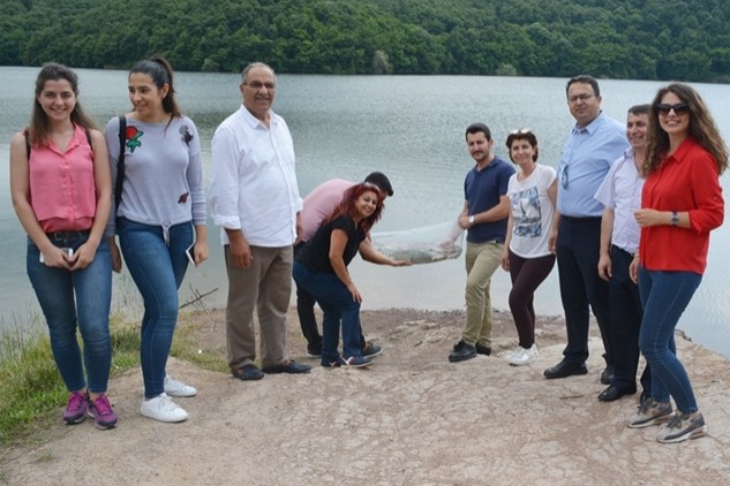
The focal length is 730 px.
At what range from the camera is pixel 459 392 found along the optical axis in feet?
16.4

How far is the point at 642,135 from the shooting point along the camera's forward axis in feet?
14.1

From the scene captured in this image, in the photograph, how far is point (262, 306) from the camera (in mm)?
5175

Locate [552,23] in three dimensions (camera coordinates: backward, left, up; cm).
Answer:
(-6859, -1790, 2092)

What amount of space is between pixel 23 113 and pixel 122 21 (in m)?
29.0

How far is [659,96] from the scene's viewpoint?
150 inches

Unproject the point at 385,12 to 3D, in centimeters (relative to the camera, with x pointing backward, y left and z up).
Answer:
(-6792, -195, 2166)

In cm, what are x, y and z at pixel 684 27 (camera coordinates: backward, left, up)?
(-6521, -2907, 1968)

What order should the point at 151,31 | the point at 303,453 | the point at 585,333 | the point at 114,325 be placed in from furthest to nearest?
the point at 151,31, the point at 114,325, the point at 585,333, the point at 303,453

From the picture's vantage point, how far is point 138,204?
4122 mm

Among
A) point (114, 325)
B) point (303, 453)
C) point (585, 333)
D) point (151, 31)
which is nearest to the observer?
point (303, 453)

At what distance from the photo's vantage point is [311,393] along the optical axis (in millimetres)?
4871

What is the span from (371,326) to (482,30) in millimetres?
64035

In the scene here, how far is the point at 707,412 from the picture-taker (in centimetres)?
429

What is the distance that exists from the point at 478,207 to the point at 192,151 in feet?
8.29

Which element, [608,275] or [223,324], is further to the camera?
[223,324]

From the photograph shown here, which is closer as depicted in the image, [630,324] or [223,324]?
[630,324]

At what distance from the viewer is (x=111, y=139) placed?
13.3ft

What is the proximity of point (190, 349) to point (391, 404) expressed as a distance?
3.01 m

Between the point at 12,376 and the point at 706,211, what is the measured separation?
4.67 metres

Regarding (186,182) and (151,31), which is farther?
(151,31)

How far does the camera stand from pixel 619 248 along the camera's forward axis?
4.38 m

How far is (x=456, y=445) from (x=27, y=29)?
199 feet
